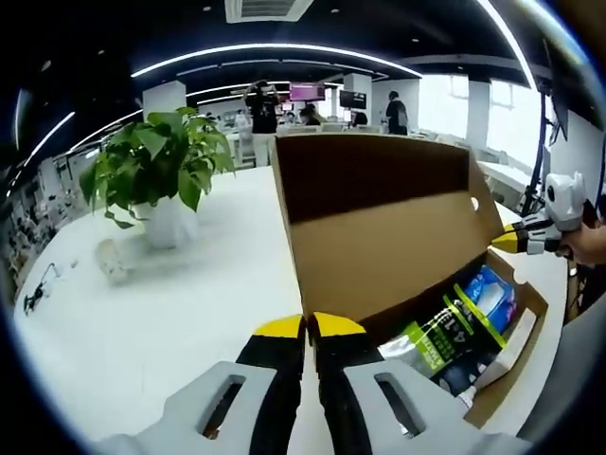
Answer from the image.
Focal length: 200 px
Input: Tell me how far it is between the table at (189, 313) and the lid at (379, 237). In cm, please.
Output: 28.7 cm.
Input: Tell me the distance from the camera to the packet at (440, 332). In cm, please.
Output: 16.1 cm.
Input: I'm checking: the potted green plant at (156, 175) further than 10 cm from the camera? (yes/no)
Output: Yes.
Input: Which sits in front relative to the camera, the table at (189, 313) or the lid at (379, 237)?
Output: The lid.
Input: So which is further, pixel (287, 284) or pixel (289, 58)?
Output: Pixel (289, 58).
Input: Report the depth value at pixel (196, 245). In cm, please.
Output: 39.2 cm.
